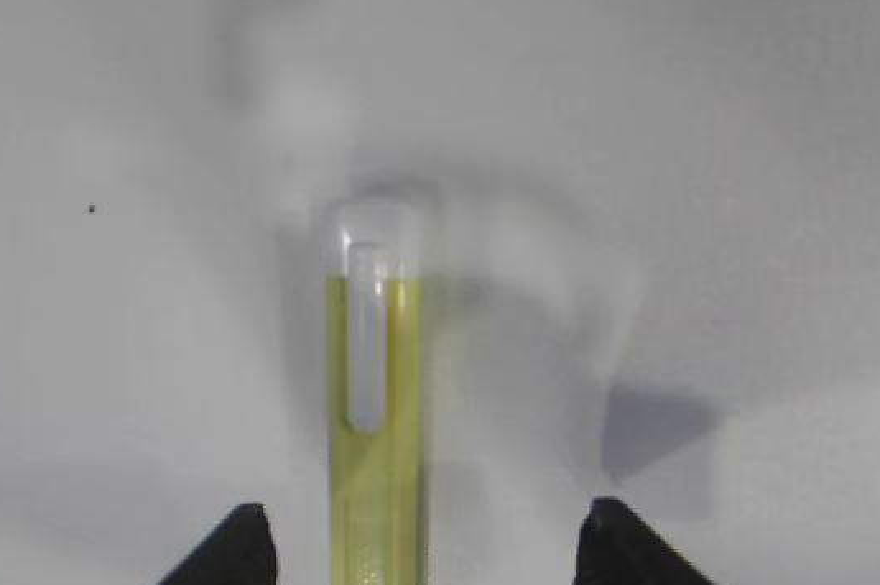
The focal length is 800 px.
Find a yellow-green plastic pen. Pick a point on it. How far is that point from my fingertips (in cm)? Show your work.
Where the fingertips would meet: pixel (419, 523), depth ~ 12.1 cm
Yellow-green plastic pen: pixel (377, 533), depth ~ 14.4 cm
Ahead = object depth - fingertip depth = 14.4 - 12.1 = 2.3 cm
Right of the fingertips ~ -0.8 cm
Down from the fingertips ~ 0.7 cm
Total distance = sqrt(ahead**2 + right**2 + down**2) = sqrt(2.3**2 + (-0.8)**2 + 0.7**2) = 2.5 cm
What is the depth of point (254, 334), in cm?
14.4
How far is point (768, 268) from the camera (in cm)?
12.5
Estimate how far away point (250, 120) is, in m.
0.135
